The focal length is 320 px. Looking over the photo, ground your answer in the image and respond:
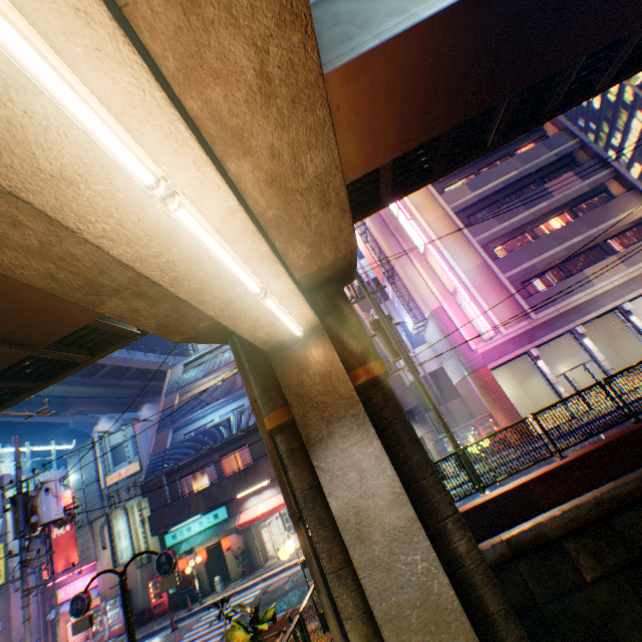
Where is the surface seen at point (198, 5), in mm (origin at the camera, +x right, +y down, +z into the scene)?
(-989, -2540, 2584)

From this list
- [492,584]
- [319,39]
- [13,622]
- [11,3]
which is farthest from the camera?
[13,622]

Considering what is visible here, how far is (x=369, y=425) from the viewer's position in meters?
6.90

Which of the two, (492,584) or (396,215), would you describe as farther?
(396,215)

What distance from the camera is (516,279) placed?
20.2 metres

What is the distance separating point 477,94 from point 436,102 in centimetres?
89

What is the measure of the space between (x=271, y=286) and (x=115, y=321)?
652 cm

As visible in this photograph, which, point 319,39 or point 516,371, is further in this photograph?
point 516,371

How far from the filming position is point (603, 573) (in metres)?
7.36

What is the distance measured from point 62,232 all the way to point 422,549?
7580 mm

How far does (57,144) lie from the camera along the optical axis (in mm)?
2453

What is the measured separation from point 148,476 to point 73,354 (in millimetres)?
13278

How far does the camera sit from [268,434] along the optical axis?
805 centimetres

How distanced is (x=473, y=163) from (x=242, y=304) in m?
26.3

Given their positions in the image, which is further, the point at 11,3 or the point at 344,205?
the point at 344,205

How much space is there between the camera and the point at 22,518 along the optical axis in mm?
12516

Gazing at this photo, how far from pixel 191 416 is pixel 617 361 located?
32191 mm

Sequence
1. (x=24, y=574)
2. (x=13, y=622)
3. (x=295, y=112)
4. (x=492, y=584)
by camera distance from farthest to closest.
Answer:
(x=13, y=622), (x=24, y=574), (x=492, y=584), (x=295, y=112)

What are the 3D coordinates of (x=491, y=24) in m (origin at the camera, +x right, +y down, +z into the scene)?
(2.48, -4.32, 4.68)

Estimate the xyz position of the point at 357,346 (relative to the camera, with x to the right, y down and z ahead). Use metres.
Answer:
(0.90, 0.63, 7.86)

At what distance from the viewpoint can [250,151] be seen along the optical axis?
12.7ft

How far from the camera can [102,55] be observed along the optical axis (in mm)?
2137

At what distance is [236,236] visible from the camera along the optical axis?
4066 millimetres
